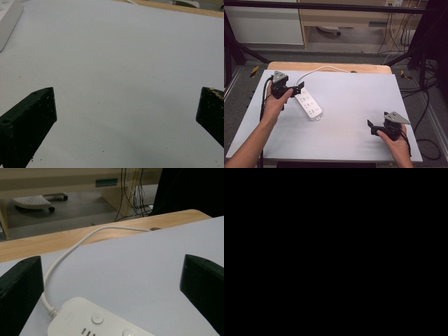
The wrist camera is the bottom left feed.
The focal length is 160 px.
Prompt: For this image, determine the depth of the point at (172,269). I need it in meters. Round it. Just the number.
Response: 0.33

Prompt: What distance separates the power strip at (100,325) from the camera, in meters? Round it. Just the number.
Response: 0.20

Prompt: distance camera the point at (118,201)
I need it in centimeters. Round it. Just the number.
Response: 170

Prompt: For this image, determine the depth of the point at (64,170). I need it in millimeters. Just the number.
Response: 1193

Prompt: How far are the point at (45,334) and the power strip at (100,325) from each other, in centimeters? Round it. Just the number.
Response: 8

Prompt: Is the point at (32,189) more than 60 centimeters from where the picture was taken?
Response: yep

